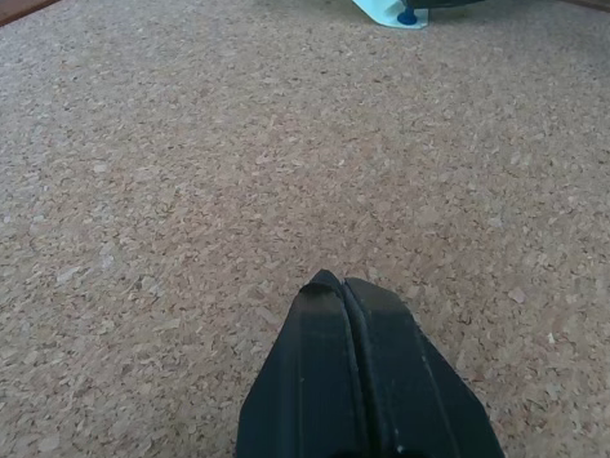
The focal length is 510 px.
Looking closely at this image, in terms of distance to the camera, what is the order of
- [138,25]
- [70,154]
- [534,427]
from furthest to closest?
[138,25] → [70,154] → [534,427]

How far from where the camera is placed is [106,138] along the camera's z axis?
14.3 cm

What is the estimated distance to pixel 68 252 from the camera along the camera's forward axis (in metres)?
0.12

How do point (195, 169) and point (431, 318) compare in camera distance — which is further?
point (195, 169)

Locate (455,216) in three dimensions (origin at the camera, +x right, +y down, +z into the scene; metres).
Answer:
(0.037, -0.003, 0.124)

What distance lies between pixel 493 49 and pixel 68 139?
0.14 meters

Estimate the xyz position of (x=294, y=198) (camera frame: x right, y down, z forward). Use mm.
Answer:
(-3, -8, 128)

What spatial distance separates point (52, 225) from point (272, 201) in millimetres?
53

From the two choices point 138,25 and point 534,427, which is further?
point 138,25

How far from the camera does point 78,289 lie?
0.353 feet

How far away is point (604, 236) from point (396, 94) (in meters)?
0.07

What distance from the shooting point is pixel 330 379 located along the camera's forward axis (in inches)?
2.67

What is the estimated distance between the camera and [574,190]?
0.13 metres

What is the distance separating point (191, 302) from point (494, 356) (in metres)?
0.06

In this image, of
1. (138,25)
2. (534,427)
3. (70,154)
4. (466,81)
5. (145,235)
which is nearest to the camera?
(534,427)

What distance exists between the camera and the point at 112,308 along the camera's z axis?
0.10 m

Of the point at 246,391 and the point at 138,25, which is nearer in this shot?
the point at 246,391

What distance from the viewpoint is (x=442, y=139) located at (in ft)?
0.47

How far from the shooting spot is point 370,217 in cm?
12.3

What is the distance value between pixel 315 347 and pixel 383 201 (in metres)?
0.06

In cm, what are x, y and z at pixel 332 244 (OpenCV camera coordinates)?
(0.6, 0.4, 11.7)

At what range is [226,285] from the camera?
109mm

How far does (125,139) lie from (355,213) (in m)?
0.07
